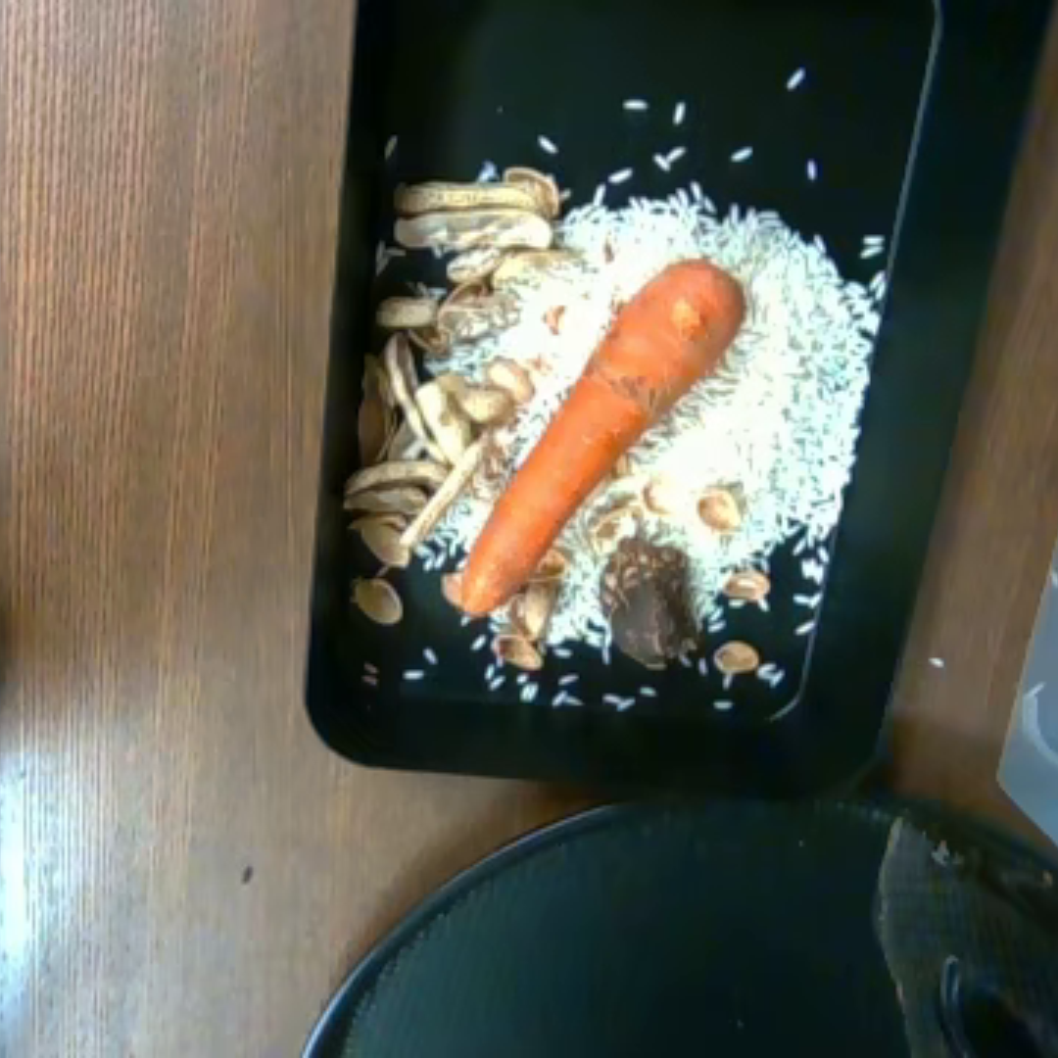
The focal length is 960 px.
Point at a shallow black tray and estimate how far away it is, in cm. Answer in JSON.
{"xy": [486, 74], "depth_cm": 29.9}
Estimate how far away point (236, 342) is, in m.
0.317
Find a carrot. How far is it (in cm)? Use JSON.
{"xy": [668, 339], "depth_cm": 29.1}
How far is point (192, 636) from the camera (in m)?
0.341
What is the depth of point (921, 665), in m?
0.348
